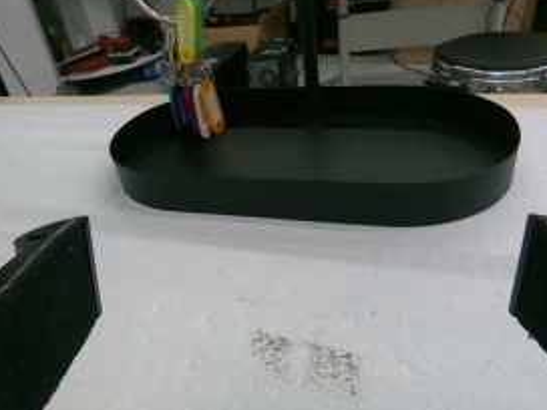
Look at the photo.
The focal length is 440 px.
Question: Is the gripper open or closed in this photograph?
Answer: It is open.

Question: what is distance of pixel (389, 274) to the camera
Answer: 9 inches

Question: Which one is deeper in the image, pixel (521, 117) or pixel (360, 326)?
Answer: pixel (521, 117)

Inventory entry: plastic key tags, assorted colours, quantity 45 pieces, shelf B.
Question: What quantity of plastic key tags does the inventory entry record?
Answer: 45 pieces

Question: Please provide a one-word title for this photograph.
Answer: Workbench

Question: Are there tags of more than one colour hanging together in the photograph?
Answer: Yes, the hanging tags are of several colours.

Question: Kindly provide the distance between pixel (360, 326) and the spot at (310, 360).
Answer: 1 inch

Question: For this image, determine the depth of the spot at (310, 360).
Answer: 7 inches

